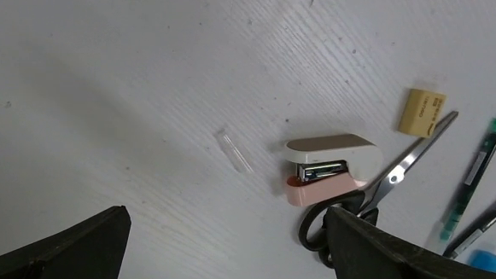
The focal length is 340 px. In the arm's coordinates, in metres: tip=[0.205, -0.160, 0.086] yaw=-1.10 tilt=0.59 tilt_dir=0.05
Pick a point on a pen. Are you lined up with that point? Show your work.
Pen: pixel (471, 237)
Spot straight below the gripper: (199, 160)
Error right in the picture ≈ 0.246 m
Error up in the picture ≈ -0.095 m
Picture right, in the arm's axes = (cos(yaw), sin(yaw)) = (cos(-1.10), sin(-1.10)) = (0.454, -0.891)
Picture up, in the arm's axes = (-sin(yaw), cos(yaw)) = (0.891, 0.454)
Move = error right × picture right + error up × picture up = 0.246 × (0.454, -0.891) + (-0.095) × (0.891, 0.454) = (0.027, -0.262) m
New position = tip + move = (0.205, -0.160) + (0.027, -0.262) = (0.232, -0.422) m
Distance to move = √(0.027² + (-0.262)²) = 0.263 m
Lined up (within 0.02 m)? 0.263 ≥ 0.02, so no
